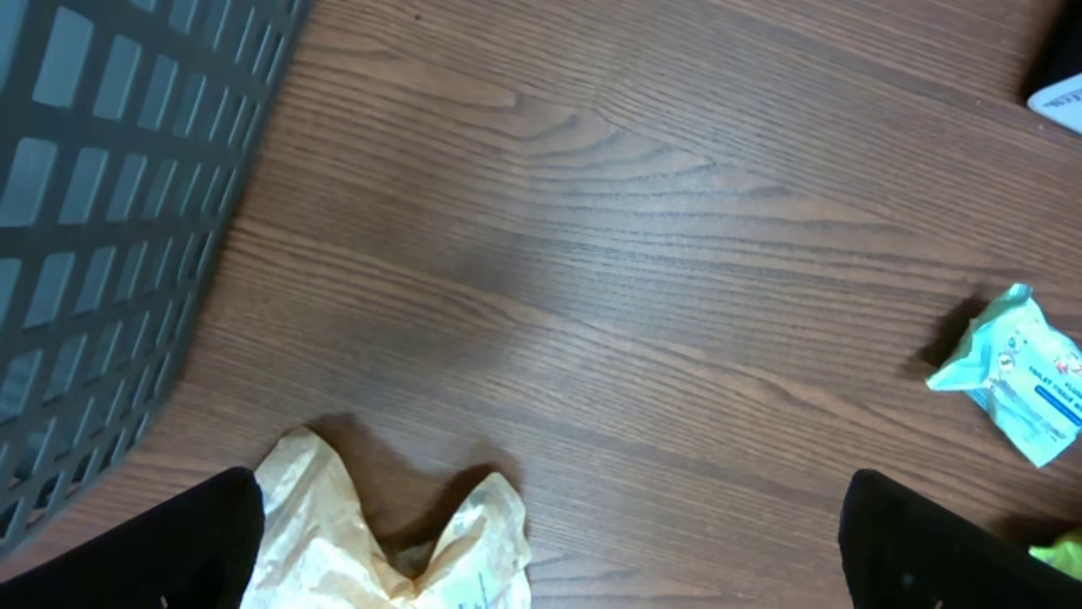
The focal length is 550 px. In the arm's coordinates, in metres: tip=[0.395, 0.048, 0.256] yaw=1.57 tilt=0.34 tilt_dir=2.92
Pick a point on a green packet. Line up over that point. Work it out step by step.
Green packet: at (1011, 366)
Spot straight below the gripper: (510, 306)
Offset right in the picture ≈ 0.321 m
Offset up in the picture ≈ -0.034 m
Picture right, in the arm's axes = (cos(yaw), sin(yaw)) = (cos(1.57), sin(1.57)) = (0.001, 1.000)
Picture up, in the arm's axes = (-sin(yaw), cos(yaw)) = (-1.000, 0.001)
Move = offset right × picture right + offset up × picture up = 0.321 × (0.001, 1.000) + (-0.034) × (-1.000, 0.001) = (0.034, 0.321) m
Target = tip + move = (0.395, 0.048) + (0.034, 0.321) = (0.429, 0.369) m
Distance to move = √(0.034² + 0.321²) = 0.323 m
Lined up already (within 0.02 m)? 0.323 ≥ 0.02, so no
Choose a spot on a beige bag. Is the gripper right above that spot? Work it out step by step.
Beige bag: at (322, 565)
Spot straight below the gripper: (510, 306)
Offset right in the picture ≈ -0.109 m
Offset up in the picture ≈ -0.142 m
Picture right, in the arm's axes = (cos(yaw), sin(yaw)) = (cos(1.57), sin(1.57)) = (0.001, 1.000)
Picture up, in the arm's axes = (-sin(yaw), cos(yaw)) = (-1.000, 0.001)
Move = offset right × picture right + offset up × picture up = -0.109 × (0.001, 1.000) + (-0.142) × (-1.000, 0.001) = (0.142, -0.109) m
Target = tip + move = (0.395, 0.048) + (0.142, -0.109) = (0.537, -0.061) m
Distance to move = √(0.142² + (-0.109)²) = 0.179 m
Lined up (within 0.02 m)? 0.179 ≥ 0.02, so no
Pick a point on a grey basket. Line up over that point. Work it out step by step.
Grey basket: at (141, 78)
Spot straight below the gripper: (510, 306)
Offset right in the picture ≈ -0.127 m
Offset up in the picture ≈ 0.098 m
Picture right, in the arm's axes = (cos(yaw), sin(yaw)) = (cos(1.57), sin(1.57)) = (0.001, 1.000)
Picture up, in the arm's axes = (-sin(yaw), cos(yaw)) = (-1.000, 0.001)
Move = offset right × picture right + offset up × picture up = -0.127 × (0.001, 1.000) + 0.098 × (-1.000, 0.001) = (-0.098, -0.127) m
Target = tip + move = (0.395, 0.048) + (-0.098, -0.127) = (0.297, -0.079) m
Distance to move = √((-0.098)² + (-0.127)²) = 0.160 m
Lined up already (within 0.02 m)? 0.160 ≥ 0.02, so no
